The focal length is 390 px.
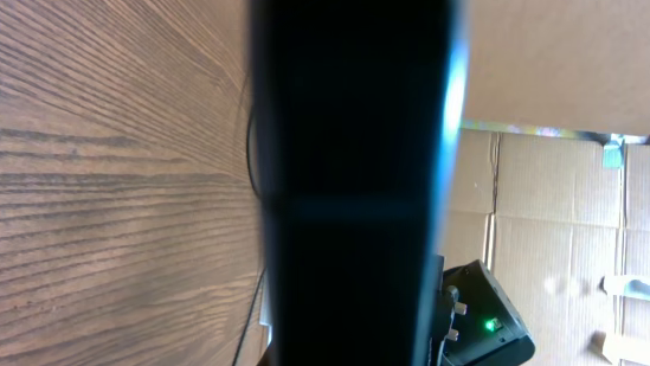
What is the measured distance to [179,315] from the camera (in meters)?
0.359

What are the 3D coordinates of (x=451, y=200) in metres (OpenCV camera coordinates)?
(0.322, 0.045, 0.963)

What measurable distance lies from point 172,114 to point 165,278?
0.137m

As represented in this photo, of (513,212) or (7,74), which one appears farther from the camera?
(513,212)

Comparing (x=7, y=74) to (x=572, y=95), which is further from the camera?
(x=572, y=95)

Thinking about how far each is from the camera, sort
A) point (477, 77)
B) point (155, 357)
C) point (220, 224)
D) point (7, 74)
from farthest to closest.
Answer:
point (477, 77), point (220, 224), point (155, 357), point (7, 74)

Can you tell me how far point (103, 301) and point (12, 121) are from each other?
0.423 feet

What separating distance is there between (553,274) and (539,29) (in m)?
0.633

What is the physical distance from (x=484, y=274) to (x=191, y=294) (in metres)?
0.268

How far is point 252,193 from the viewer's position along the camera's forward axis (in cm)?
51.2

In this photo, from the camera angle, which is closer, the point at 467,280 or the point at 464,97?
the point at 467,280

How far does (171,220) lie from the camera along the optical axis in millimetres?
329

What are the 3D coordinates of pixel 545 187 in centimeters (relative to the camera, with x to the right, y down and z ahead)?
(54.8, 1.2, 92.6)

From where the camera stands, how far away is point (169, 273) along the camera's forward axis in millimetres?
335

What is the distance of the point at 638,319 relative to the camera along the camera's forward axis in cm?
85.8

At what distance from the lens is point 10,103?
0.185 metres

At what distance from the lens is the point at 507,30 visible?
1.757 ft

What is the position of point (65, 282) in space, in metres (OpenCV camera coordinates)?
(-0.148, 0.057, 0.227)

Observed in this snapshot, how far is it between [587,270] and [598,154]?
0.285 meters

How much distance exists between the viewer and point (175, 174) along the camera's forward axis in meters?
0.328

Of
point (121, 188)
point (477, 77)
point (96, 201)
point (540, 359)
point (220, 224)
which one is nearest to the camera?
point (96, 201)

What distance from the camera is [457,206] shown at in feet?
3.147

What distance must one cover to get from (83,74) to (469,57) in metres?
0.574
